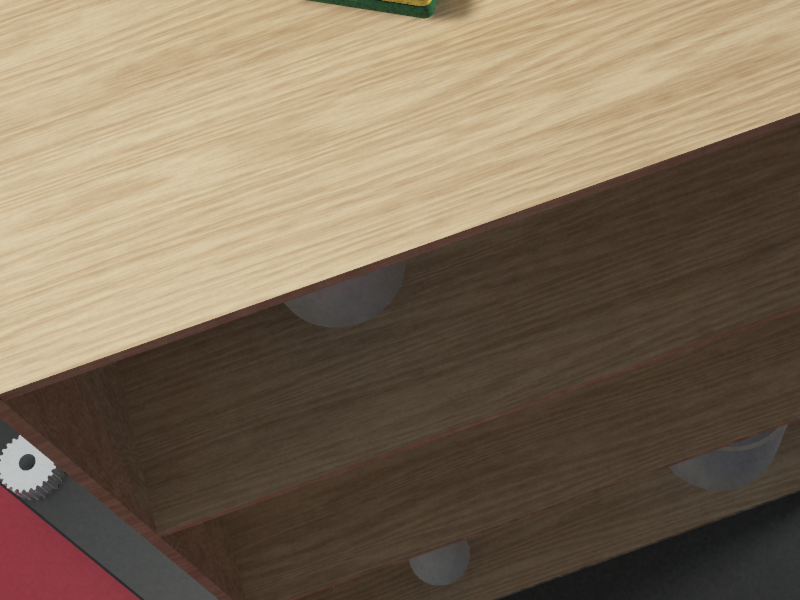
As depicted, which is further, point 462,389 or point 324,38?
point 462,389

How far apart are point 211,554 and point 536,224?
24.9 cm

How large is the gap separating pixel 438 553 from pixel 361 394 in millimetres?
308

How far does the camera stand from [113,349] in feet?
1.386

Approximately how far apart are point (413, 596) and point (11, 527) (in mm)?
1152

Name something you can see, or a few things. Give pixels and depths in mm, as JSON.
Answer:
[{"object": "gear", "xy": [25, 476], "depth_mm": 964}]

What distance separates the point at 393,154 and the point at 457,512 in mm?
351

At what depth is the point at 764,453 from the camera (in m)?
0.850

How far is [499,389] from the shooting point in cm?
58.6

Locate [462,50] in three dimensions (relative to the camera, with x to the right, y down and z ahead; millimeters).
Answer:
(22, -89, 455)

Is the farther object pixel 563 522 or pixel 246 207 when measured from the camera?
pixel 563 522

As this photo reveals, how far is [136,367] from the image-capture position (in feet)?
2.018

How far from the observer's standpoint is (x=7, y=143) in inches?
18.27

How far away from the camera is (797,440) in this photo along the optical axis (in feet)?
2.996

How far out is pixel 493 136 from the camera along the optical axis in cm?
43.8

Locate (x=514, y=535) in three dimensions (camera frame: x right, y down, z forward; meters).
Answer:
(0.081, 0.167, 0.911)

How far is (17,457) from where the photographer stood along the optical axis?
97.2 centimetres

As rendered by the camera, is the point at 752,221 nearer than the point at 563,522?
Yes
